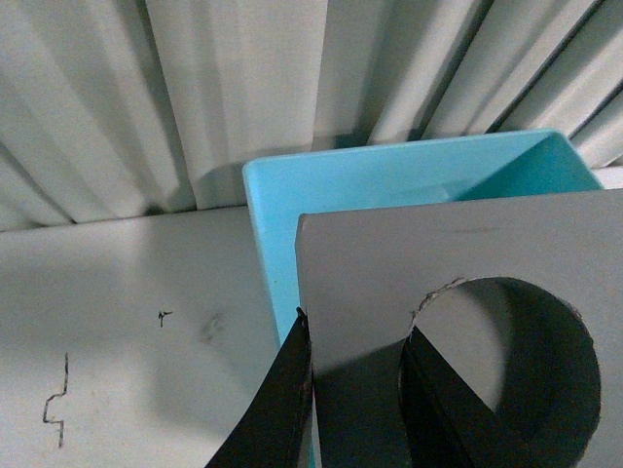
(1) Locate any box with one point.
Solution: (331, 179)
